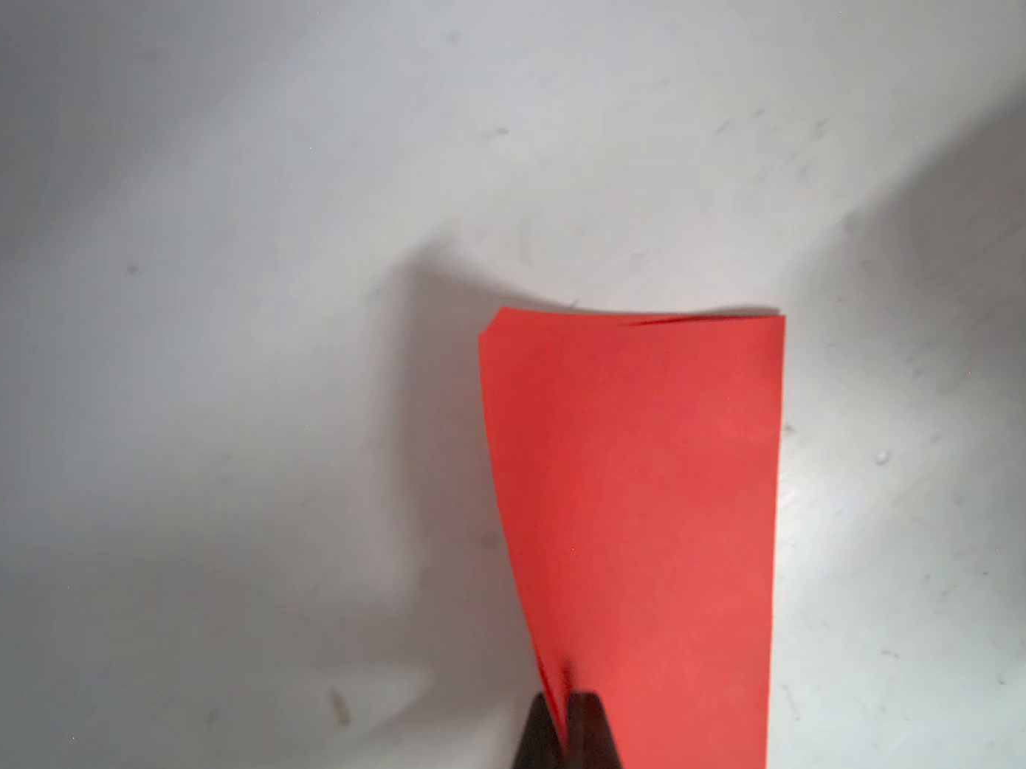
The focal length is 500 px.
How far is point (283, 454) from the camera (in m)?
0.09
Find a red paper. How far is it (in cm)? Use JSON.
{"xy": [628, 379], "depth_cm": 9.4}
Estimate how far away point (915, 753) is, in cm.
12.4
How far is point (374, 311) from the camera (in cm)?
8.5
